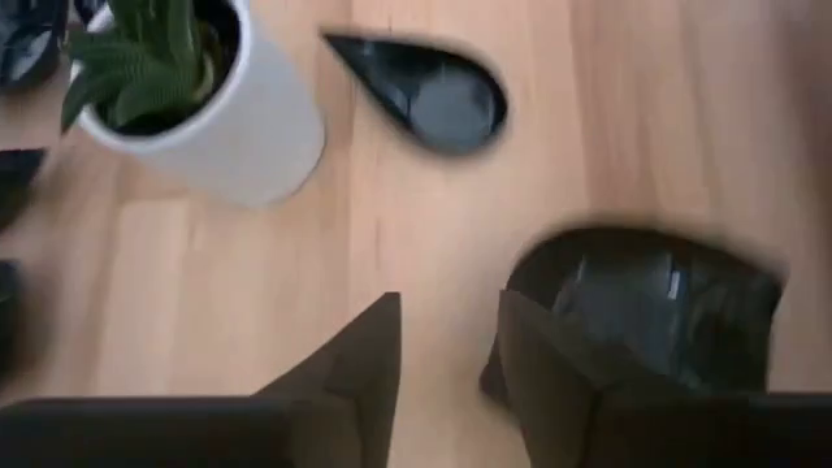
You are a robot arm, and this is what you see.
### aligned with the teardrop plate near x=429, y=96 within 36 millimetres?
no

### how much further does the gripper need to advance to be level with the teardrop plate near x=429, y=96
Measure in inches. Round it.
5

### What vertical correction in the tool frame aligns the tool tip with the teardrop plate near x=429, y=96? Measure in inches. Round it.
2 up

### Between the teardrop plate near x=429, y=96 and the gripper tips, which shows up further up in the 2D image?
the teardrop plate near x=429, y=96

